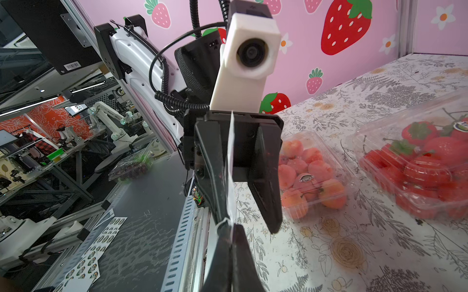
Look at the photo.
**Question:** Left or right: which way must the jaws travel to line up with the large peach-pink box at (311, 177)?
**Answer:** right

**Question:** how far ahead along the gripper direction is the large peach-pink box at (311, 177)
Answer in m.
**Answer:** Around 0.170 m forward.

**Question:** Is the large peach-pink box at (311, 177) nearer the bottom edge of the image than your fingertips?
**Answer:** No.

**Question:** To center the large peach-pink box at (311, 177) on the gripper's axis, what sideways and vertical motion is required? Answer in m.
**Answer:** Go 0.138 m right and 0.090 m down.

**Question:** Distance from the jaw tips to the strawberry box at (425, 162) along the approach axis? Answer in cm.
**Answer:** Estimated 12.4 cm.

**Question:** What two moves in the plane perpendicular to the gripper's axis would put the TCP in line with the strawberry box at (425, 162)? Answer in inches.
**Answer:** Move the gripper 10.1 in right and 1.2 in down.

